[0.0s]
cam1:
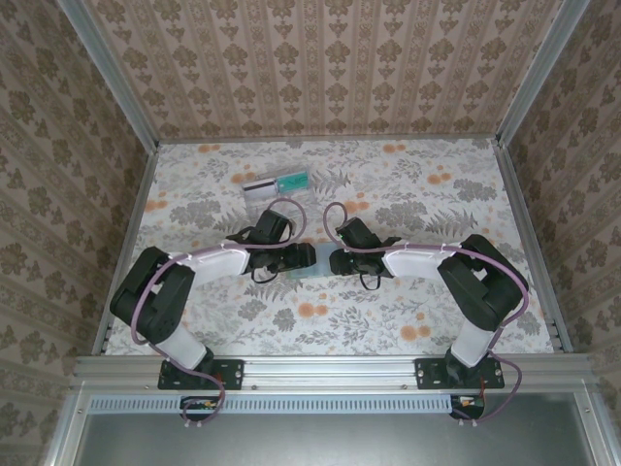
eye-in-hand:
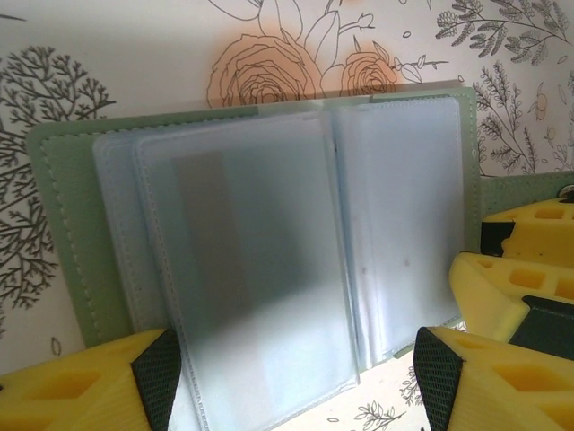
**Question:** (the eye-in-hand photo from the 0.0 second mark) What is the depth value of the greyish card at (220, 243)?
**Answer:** About 0.097 m.

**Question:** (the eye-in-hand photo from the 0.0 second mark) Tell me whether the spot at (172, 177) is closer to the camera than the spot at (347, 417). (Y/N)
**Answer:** Y.

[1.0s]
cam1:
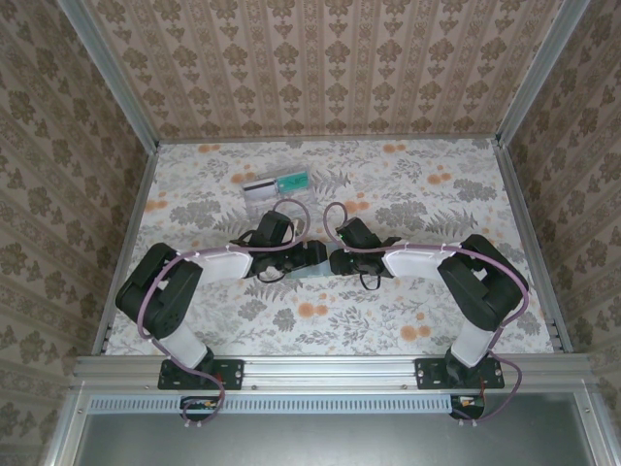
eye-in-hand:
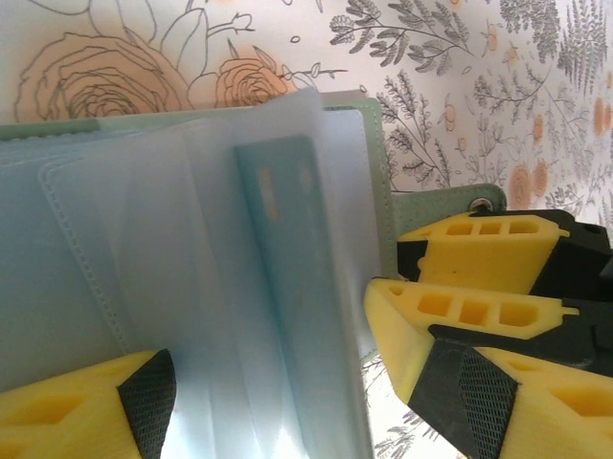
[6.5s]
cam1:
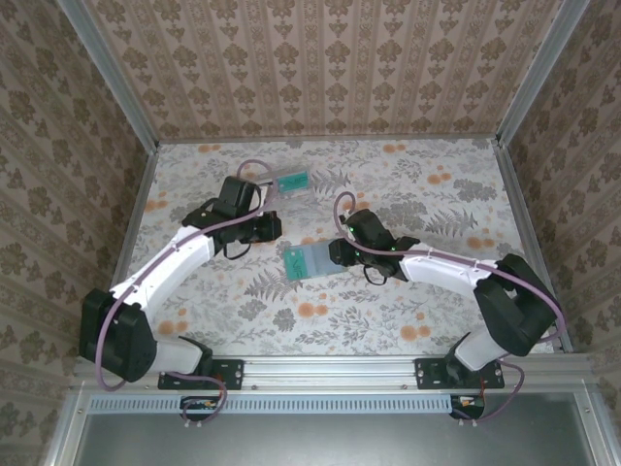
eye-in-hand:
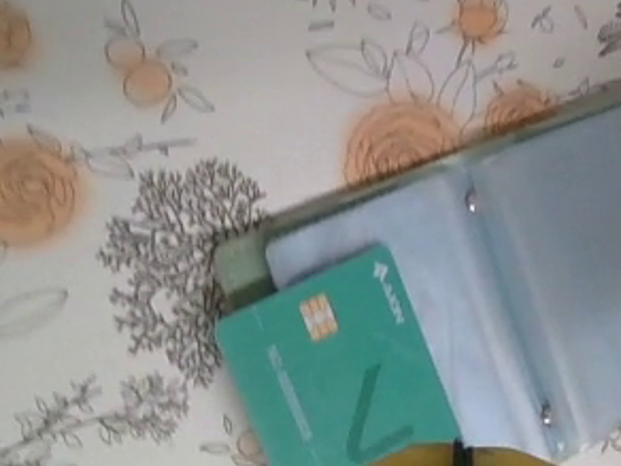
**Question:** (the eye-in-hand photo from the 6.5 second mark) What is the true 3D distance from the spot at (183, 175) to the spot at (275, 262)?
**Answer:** About 0.034 m.

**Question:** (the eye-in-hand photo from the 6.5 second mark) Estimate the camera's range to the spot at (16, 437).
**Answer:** About 0.222 m.

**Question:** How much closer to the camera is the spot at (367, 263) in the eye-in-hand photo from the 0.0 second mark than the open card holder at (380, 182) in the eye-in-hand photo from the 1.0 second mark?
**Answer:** 0.026 m.

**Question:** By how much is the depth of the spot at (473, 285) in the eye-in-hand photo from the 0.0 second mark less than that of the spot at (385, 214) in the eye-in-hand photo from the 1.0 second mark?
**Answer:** 0.023 m.

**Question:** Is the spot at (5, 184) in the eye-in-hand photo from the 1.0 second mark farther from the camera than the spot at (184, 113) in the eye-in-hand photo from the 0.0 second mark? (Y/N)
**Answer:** N.

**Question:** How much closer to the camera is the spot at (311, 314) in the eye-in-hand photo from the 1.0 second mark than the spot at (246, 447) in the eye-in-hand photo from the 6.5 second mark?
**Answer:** 0.120 m.

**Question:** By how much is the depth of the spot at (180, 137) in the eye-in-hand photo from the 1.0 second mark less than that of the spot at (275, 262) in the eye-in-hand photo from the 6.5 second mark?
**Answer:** 0.133 m.

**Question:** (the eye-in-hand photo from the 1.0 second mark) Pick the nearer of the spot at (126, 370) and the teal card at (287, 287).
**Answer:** The spot at (126, 370).

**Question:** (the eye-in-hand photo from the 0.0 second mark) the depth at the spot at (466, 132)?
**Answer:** About 0.151 m.

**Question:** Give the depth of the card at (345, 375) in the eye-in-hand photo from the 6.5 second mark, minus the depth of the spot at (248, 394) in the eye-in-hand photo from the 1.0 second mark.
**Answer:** 0.116 m.

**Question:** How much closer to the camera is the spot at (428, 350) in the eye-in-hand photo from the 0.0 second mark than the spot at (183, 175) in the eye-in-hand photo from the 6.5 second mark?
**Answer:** 0.149 m.

